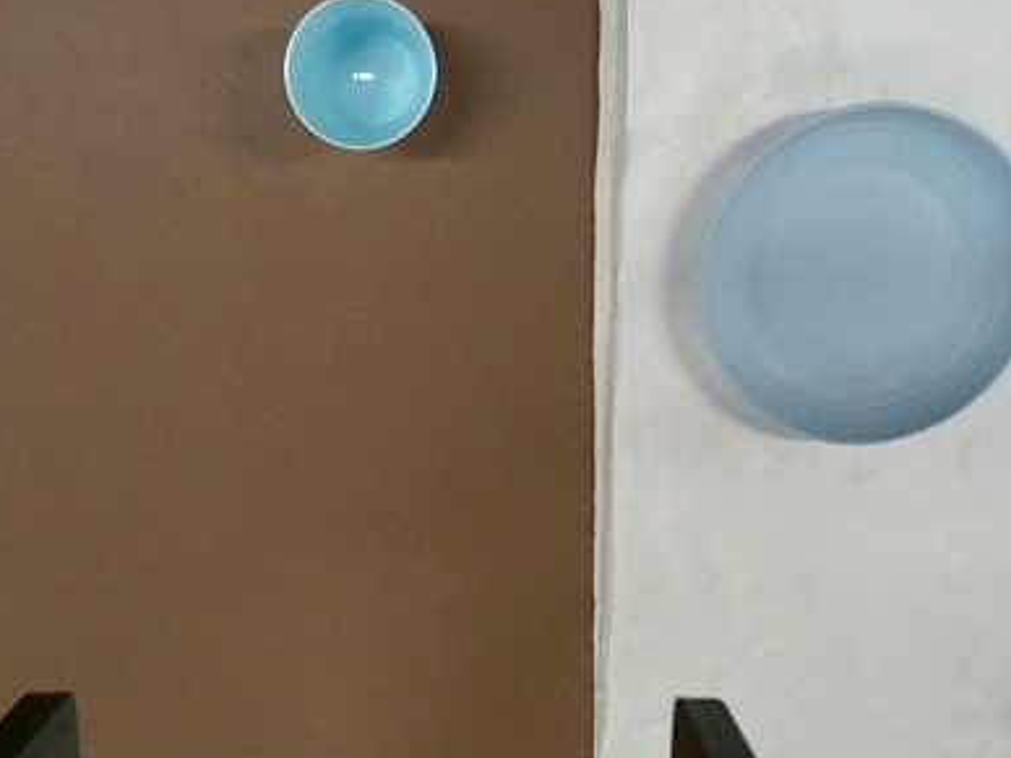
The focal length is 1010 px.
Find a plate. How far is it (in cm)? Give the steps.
Position in the image: (874, 259)
Edge pixels: (871, 105), (871, 441)
Size in pixels = 441 - 105 = 336 px
Physical size: about 19.7 cm
Distance = focal length * physical size / size in pixels = 1010 * 19.7 / 336 = 59.2 cm
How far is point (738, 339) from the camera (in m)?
0.601
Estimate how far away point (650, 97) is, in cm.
58.1
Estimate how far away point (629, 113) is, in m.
0.583
